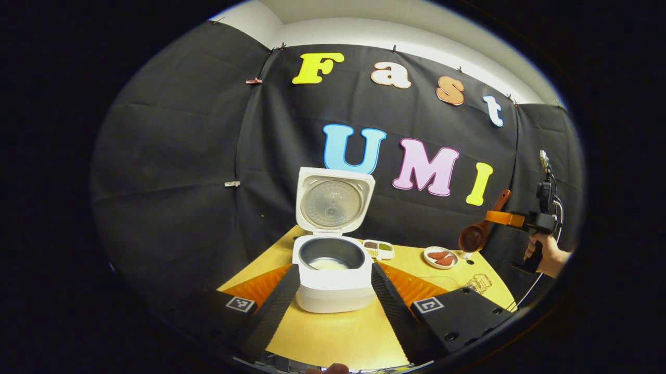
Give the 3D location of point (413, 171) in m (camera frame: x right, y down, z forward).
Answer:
(0.412, -0.114, 0.788)

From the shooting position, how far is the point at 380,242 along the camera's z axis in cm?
81.4

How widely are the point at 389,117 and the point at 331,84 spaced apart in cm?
39.4

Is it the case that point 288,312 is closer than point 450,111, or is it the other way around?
point 288,312

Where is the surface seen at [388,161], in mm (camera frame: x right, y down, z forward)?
(274, -169, 801)

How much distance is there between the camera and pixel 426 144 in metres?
0.75

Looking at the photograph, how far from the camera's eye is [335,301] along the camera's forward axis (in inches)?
12.24

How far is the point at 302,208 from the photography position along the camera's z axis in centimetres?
52.5

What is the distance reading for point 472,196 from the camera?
69.9cm

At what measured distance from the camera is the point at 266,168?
0.89 m

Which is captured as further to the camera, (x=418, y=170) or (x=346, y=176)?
(x=418, y=170)

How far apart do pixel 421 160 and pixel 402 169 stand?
0.12 metres

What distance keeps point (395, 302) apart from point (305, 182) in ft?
1.44

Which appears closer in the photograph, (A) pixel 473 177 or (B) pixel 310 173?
(B) pixel 310 173

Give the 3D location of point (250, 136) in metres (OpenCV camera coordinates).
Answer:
(-0.494, -0.363, 0.844)

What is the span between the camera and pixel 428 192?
2.559 feet

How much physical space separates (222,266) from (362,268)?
91.5 cm

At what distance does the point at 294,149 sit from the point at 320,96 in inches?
14.51

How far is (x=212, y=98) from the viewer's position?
1.760 feet

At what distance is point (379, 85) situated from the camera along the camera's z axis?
2.378 feet

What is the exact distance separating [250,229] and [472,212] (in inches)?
53.88
